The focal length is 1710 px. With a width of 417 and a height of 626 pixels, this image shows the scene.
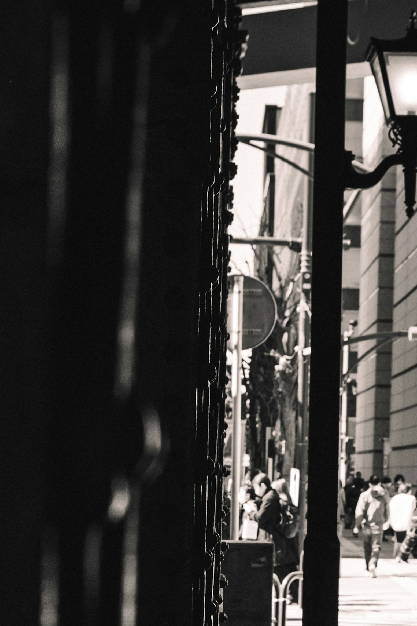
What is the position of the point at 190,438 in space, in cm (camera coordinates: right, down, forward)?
(-4, 24, 328)

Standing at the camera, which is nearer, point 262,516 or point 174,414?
point 174,414

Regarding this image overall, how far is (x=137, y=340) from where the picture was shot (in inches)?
124

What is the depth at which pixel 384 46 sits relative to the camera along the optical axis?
9262mm

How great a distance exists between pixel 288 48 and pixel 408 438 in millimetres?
53088

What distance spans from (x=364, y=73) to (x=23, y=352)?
11.1m

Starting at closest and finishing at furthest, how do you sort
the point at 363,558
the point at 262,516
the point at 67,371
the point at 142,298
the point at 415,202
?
1. the point at 67,371
2. the point at 142,298
3. the point at 415,202
4. the point at 262,516
5. the point at 363,558

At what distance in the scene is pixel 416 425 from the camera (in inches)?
2387

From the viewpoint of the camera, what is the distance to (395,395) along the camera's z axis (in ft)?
232

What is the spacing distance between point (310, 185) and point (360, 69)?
15.9 m

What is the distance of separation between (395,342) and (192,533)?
7069cm

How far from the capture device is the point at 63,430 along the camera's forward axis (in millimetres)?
715

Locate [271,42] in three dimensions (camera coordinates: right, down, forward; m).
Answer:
(0.42, -1.77, 11.52)

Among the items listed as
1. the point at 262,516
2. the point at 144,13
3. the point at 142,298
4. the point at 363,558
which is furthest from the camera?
the point at 363,558

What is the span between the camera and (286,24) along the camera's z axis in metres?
11.5

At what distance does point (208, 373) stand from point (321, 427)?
14.2ft

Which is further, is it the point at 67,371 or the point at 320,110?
the point at 320,110

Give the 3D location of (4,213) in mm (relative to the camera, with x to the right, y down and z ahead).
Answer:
(-80, -39, 682)

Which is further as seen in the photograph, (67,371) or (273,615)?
(273,615)

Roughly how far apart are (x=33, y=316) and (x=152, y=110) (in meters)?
2.50

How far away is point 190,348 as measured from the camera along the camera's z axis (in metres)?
3.20

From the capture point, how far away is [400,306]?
68936 millimetres

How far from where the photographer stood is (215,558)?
5.07 metres
